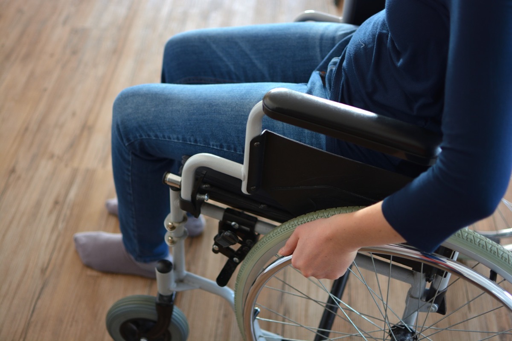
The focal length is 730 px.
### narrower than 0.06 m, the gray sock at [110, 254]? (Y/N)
N

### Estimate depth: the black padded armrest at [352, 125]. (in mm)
I'd say 1099 mm.

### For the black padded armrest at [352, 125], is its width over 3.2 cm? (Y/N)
Y

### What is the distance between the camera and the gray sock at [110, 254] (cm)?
I'd say 184.1 cm.

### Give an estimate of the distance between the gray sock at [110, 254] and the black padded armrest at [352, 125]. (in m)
roughly 0.945 m

